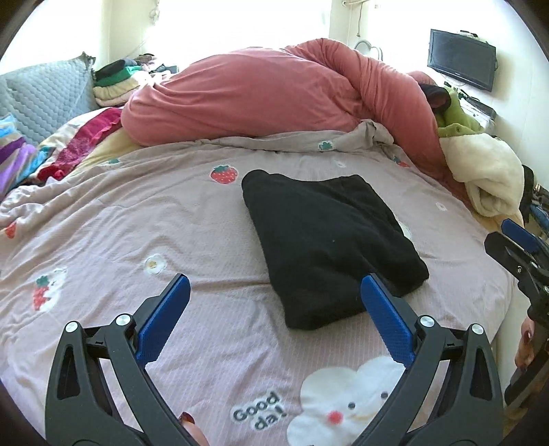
<question>Does the point at (324, 192) sit beyond the 20 inches mark from the camera? Return a boolean.</question>
<answer>false</answer>
<question>At what distance from the camera does the point at (444, 200) appear? In inches, please.</question>
<answer>approx. 16.0 inches</answer>
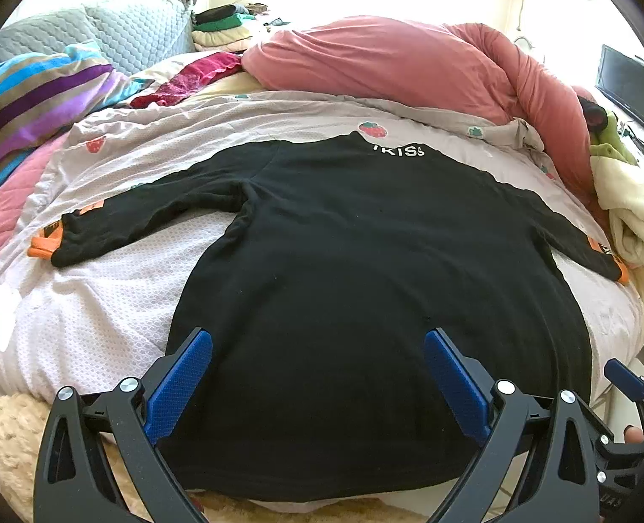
<question>Does the point at (264, 379) sit beyond the 14 inches mark from the camera? Return a boolean.</question>
<answer>false</answer>
<question>At what distance from the camera does the point at (420, 71) appear? In inches, please.</question>
<answer>approx. 17.7 inches</answer>
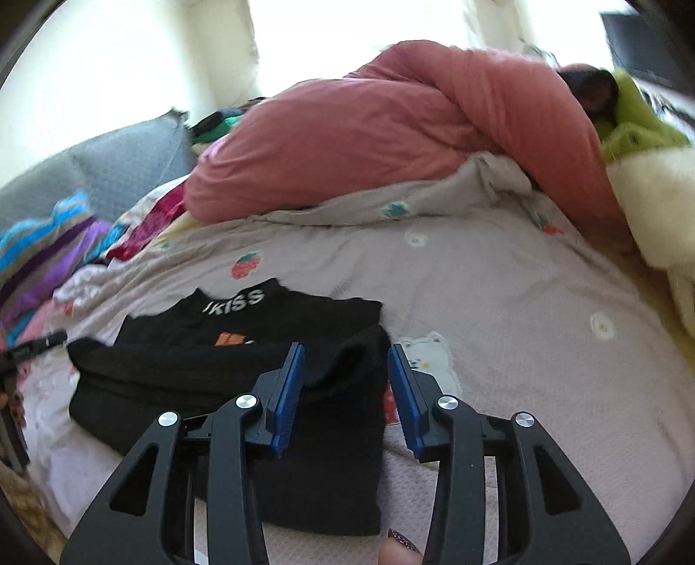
<question>Does the point at (459, 95) sit beyond the 20 inches mark from the camera? Return a boolean.</question>
<answer>false</answer>
<question>At what distance from the camera does the point at (432, 188) appear? In inches, please.</question>
<answer>approx. 15.0 inches</answer>
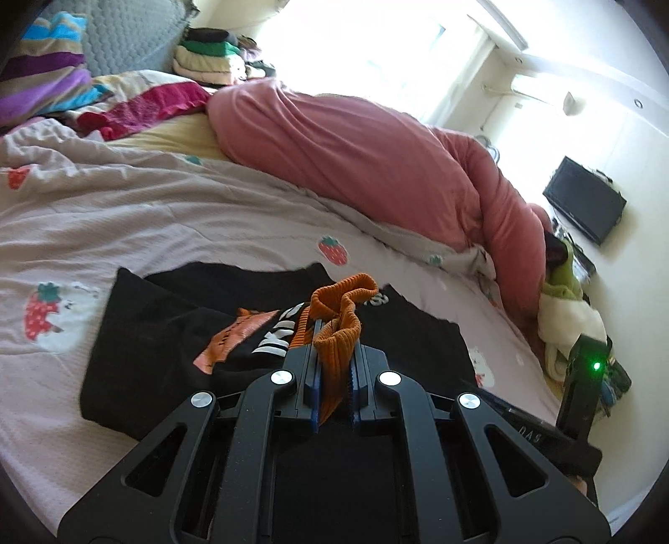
<question>Does the point at (277, 413) sit beyond the 1.2 inches mark from the camera? Return a boolean.</question>
<answer>true</answer>
<question>At what distance from the camera does the point at (226, 76) appear? In inches, please.</question>
<answer>approx. 48.5 inches</answer>
